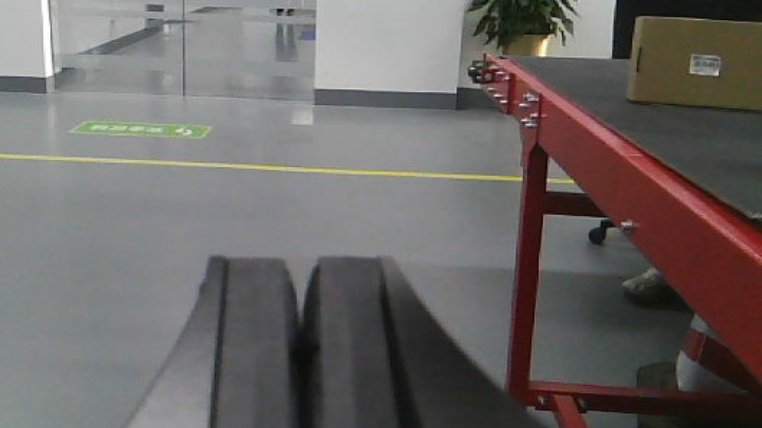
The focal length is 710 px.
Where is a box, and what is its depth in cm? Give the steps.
Location: (702, 62)
Edge pixels: (693, 104), (699, 19)
Apparent size = sqrt((699 - 693)**2 + (104 - 19)**2) = 85 px
Physical size ~ 15.2 cm
Distance from the camera = focal length * physical size / apparent size = 710 * 15.2 / 85 = 127.0 cm
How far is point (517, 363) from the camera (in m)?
1.463
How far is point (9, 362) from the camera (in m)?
1.721
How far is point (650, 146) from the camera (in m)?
0.980
